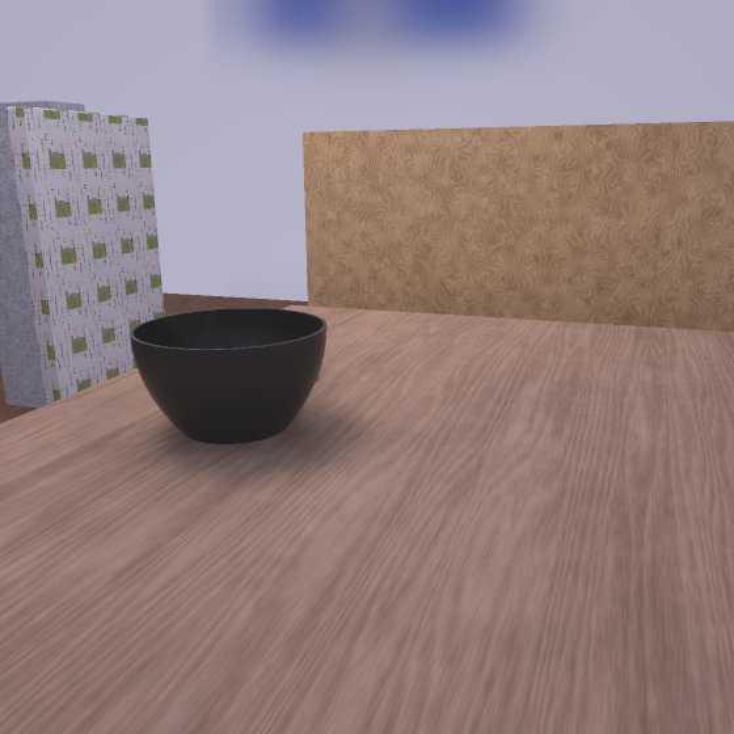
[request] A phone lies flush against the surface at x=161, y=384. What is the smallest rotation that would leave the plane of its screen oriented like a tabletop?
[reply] 74 deg
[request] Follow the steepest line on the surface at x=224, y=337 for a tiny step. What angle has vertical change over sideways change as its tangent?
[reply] 77 deg
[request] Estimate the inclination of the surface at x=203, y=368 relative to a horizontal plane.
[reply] 83 deg
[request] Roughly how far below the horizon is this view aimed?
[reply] 16 deg
